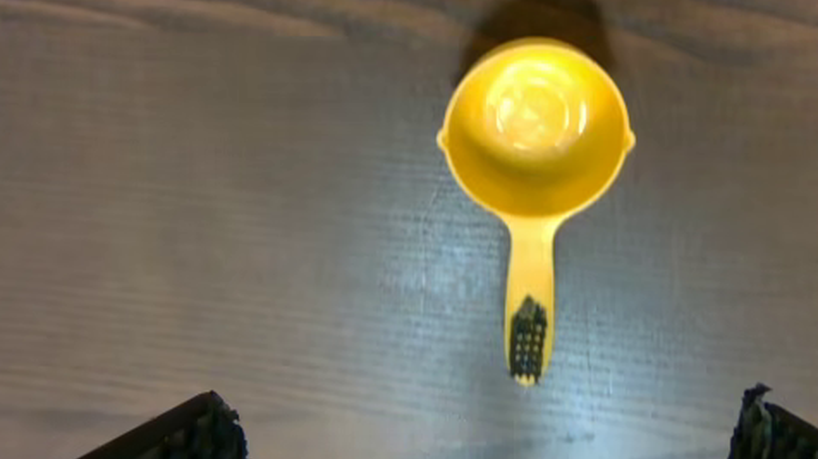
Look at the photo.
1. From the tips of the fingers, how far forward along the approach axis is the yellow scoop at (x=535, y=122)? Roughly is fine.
0.15 m
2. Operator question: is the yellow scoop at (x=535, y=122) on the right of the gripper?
Yes
